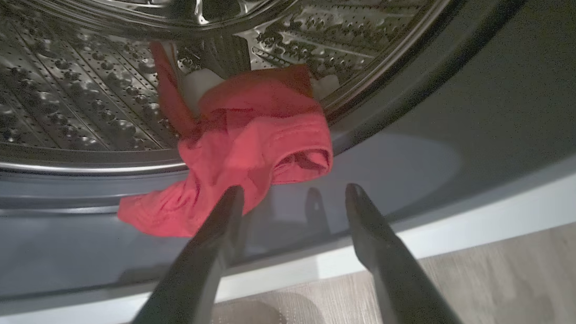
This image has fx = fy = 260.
<question>Is the spot at (43, 263) more than 30 centimeters from where the picture was taken? Yes or no?</question>
<answer>No</answer>
<question>I'd like the distance from the camera to the spot at (52, 248).</question>
<answer>About 16 centimeters</answer>
<question>the spot at (50, 273) further than 8 centimeters from cam
Yes or no?</question>
<answer>Yes</answer>
<question>Estimate depth: the spot at (42, 279).</question>
<answer>About 15 centimeters</answer>
<question>Would you say the spot at (62, 262) sits under 32 centimeters away from the camera? Yes or no?</question>
<answer>Yes</answer>
